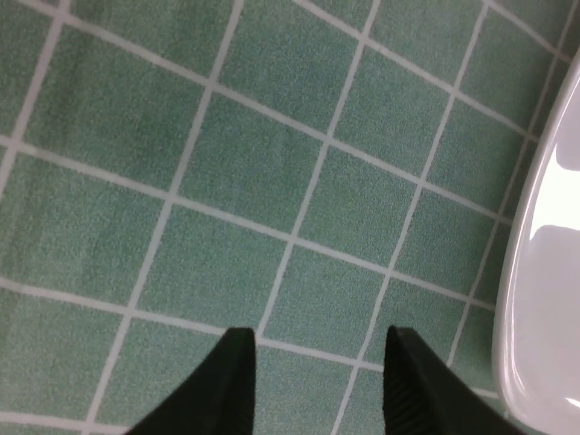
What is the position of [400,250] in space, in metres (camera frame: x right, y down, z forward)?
(0.047, 0.014, 0.229)

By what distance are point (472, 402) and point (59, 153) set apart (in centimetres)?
13.6

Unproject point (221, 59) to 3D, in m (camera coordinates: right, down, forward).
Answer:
(-0.023, -0.053, 0.184)

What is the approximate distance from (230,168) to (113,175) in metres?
0.039

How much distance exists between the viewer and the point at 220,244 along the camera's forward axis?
192 millimetres

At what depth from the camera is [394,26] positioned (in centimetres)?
21.3

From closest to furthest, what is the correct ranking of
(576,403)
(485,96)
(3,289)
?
(3,289) → (485,96) → (576,403)

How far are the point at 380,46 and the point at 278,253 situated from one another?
8.9 cm

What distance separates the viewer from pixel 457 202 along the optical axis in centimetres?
23.9

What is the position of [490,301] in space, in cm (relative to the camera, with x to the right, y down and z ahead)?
(9.5, 4.0, 25.8)

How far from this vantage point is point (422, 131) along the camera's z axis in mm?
226

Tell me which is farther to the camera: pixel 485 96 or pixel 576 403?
pixel 576 403

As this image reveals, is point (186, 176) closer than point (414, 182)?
Yes

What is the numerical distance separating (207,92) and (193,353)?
9.0 centimetres

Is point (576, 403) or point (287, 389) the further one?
point (576, 403)

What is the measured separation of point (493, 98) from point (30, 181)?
18.8 centimetres

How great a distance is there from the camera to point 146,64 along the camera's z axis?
17.4 centimetres

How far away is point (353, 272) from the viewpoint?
0.721ft

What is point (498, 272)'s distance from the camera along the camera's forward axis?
0.259m

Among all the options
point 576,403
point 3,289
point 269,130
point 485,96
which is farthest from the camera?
point 576,403

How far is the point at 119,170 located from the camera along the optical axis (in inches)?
6.85

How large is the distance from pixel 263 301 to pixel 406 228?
0.070 m

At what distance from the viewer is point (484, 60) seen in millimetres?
236
